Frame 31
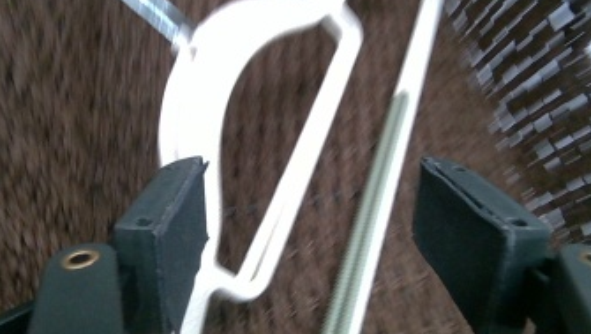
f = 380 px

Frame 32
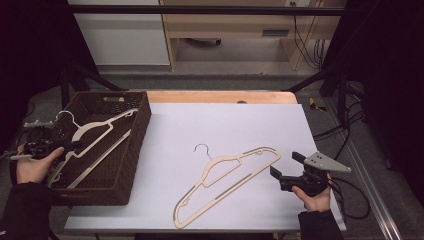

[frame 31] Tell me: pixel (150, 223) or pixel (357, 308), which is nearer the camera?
pixel (150, 223)
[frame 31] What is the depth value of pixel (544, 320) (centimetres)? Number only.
6.8
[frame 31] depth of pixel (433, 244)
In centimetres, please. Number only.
9.5
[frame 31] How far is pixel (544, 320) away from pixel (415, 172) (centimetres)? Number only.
17.5
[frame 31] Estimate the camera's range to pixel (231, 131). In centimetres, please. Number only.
22.8
